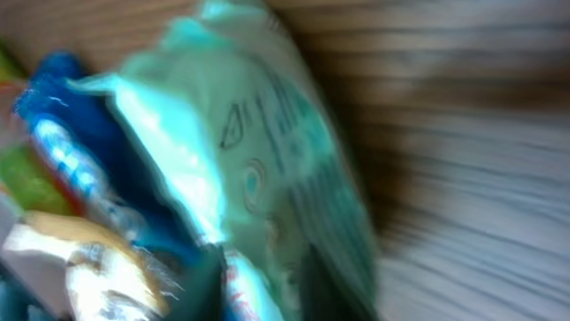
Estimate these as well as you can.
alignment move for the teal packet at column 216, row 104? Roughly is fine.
Left: 1 centimetre, up: 4 centimetres
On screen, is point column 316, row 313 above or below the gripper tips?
Below
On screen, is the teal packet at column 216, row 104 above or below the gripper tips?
Above
